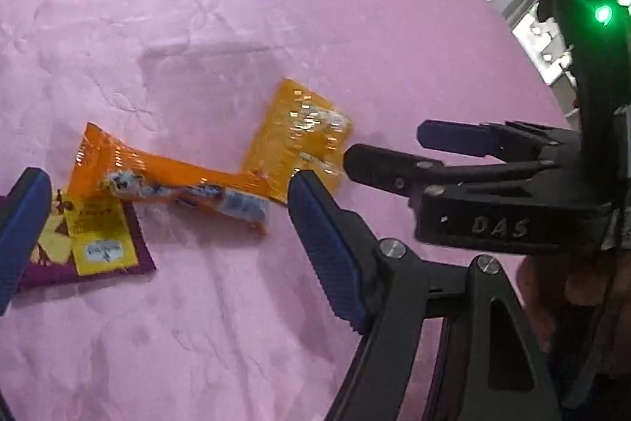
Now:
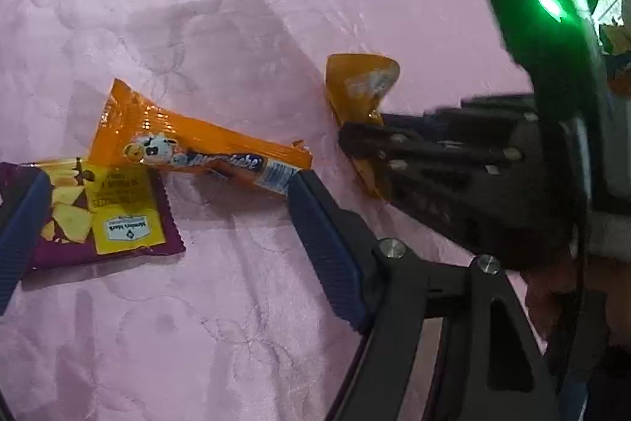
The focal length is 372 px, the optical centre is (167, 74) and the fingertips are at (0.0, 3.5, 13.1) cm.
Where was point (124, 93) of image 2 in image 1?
[96, 135]
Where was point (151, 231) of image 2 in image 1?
[125, 253]
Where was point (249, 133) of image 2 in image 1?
[209, 166]
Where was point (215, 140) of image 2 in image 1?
[179, 173]
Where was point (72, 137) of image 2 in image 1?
[53, 170]
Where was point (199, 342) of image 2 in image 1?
[173, 353]
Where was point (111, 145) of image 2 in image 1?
[86, 180]
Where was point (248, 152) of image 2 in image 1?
[208, 184]
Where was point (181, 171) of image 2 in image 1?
[150, 201]
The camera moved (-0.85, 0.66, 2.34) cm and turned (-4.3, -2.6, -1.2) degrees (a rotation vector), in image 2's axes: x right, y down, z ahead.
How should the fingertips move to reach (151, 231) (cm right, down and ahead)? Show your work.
Match in image 1: (125, 253)
Lens distortion: too large to triangulate
Depth: about 17.4 cm
Right of the camera: about -0.8 cm
Down from the camera: about 7.8 cm
Offset = (right, down, depth) - fingertips = (-0.8, 7.8, 17.4) - (0.0, 3.5, 13.1) = (-0.8, 4.3, 4.3) cm
Would the fingertips close on that exact spot? no
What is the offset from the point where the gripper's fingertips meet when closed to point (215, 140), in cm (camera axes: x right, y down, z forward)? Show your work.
Match in image 1: (179, 173)
Lens distortion: small
Without the rotation = (179, 173) rotated by (4.3, 2.6, 1.2) degrees = (194, 144)
Parallax in x = 194 - 215 = -21 px
Pixels from centre = 194 - 167 = 27 px
Depth = (focal length * move right - pixels from centre * move ahead) / parallax = (372 * (-0.85) - 27 * 2.34) / (-21) = (-316.2 - 63.18) / (-21) = -379.38 / (-21) = 18.1 cm
Right of the camera = (x - centre x) * depth / focal length = (215 - 167) * 18.1 / 372 = 2.3 cm
Down from the camera = (y - centre y) * depth / focal length = (140 - 74) * 18.1 / 372 = 3.2 cm
Offset = (right, down, depth) - fingertips = (2.3, 3.2, 18.1) - (0.0, 3.5, 13.1) = (2.3, -0.3, 5.0) cm
Would the fingertips close on that exact spot? no
